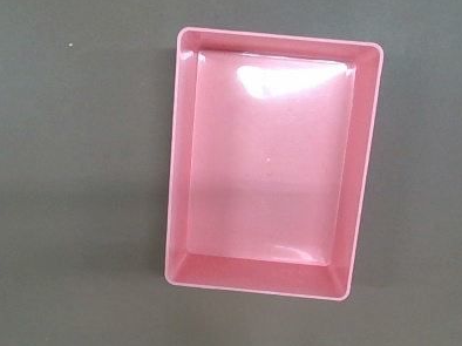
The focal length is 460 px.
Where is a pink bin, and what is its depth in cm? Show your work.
Pixel: (272, 124)
Edge pixels: (258, 291), (281, 36)
Span in pixels = sqrt((281 - 258)**2 + (291 - 36)**2) = 256 px
True span ~ 32.5 cm
Depth = focal length * true span / span in pixels = 460 * 32.5 / 256 = 58.4 cm
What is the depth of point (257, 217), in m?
0.672
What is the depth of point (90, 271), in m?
0.699
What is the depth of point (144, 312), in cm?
71.0
